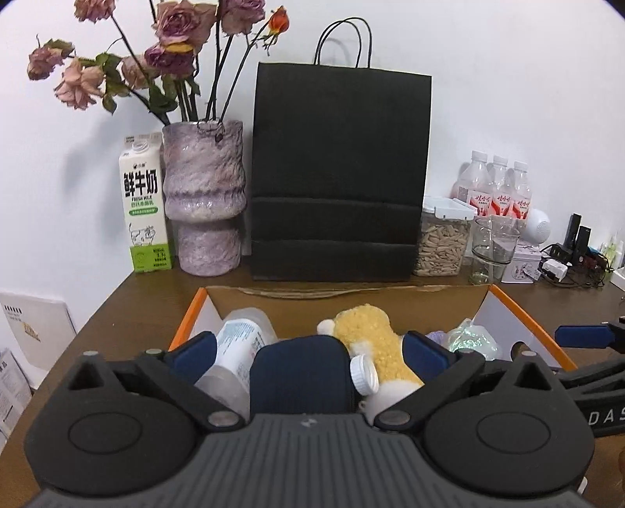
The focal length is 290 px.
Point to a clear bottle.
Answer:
(238, 347)

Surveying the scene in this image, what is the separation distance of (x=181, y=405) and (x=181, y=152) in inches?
14.87

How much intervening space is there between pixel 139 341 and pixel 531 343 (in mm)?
430

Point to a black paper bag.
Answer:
(340, 176)

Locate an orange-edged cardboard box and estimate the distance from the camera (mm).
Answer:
[516, 310], 252 mm

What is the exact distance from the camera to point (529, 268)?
445mm

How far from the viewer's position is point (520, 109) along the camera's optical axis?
0.442 m

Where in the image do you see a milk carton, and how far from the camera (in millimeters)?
[144,207], 411 millimeters

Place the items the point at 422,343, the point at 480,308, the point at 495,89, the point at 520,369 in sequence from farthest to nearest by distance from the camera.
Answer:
the point at 495,89 → the point at 480,308 → the point at 422,343 → the point at 520,369

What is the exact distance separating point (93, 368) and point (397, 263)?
0.431m

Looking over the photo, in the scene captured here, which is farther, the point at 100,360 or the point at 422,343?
the point at 422,343

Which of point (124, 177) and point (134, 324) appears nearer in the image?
point (134, 324)

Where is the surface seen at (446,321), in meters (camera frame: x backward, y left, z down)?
(-0.314, -0.161, 0.071)

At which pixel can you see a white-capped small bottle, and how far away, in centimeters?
(363, 375), 18.4 centimeters

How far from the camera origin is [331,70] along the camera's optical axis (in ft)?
1.118

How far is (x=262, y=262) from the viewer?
0.438m

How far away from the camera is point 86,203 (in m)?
0.489

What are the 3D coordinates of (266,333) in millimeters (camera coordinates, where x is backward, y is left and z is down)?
(-233, 36, 58)

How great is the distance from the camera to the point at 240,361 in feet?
0.647

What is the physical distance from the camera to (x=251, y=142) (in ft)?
1.470

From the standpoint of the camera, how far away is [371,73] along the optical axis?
33.9 centimetres

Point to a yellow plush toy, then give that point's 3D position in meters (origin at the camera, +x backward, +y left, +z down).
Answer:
(371, 332), at (-0.216, -0.047, 0.054)

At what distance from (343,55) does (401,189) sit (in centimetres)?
26.6
